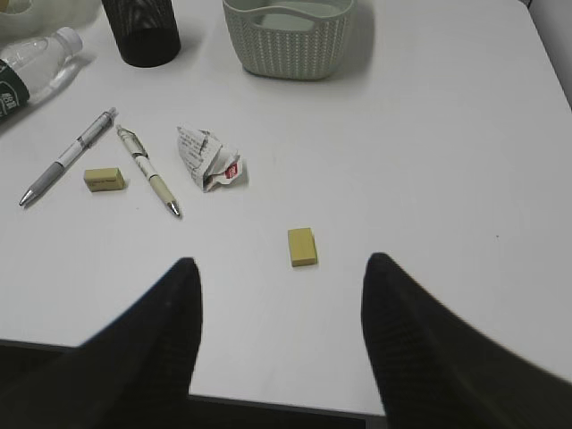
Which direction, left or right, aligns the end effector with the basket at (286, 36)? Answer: right
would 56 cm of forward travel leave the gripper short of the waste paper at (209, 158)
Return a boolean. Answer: false
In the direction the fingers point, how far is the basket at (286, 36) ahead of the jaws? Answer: 404 mm
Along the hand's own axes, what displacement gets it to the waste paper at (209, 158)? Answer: 65 mm left, 66 mm down and 300 mm forward
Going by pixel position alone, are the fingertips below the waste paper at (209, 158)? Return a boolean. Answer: true
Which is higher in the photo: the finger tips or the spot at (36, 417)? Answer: the finger tips
